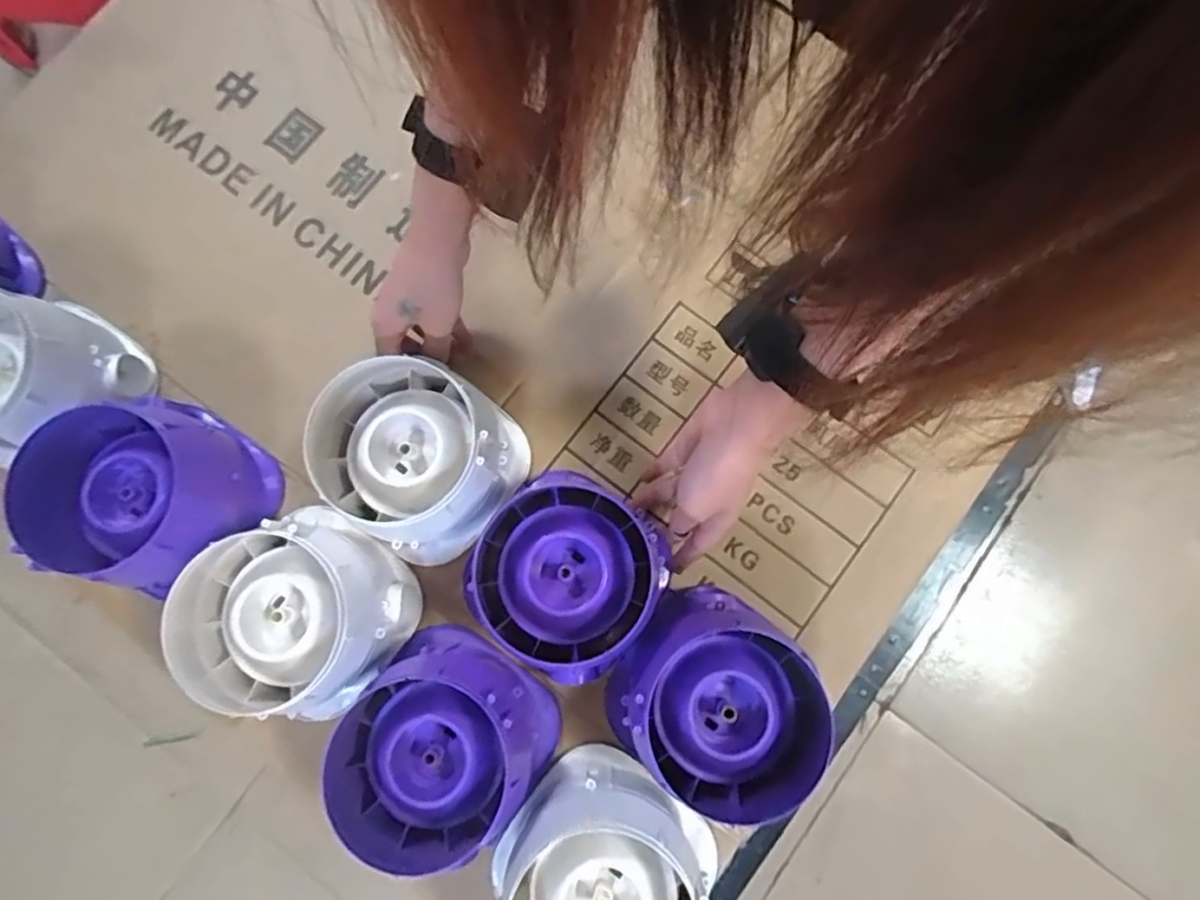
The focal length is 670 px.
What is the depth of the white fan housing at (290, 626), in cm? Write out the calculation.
Opposite edges: (160, 615), (422, 615)
Real size ≈ 18.2 cm
Size in the image = 422 - 160 = 262 px
Depth = focal length × real size / size in the image = 670 × 18.2 / 262 = 46.5 cm
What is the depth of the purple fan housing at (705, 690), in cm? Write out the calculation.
Opposite edges: (631, 645), (820, 780)
Real size ≈ 15.5 cm
Size in the image = √((820 - 631)² + (780 - 645)²) = 232 px
Depth = focal length × real size / size in the image = 670 × 15.5 / 232 = 44.8 cm
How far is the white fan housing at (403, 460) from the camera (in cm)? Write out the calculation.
Opposite edges: (323, 388), (493, 515)
Real size ≈ 15.5 cm
Size in the image = √((493 - 323)² + (515 - 388)²) = 212 px
Depth = focal length × real size / size in the image = 670 × 15.5 / 212 = 49.0 cm
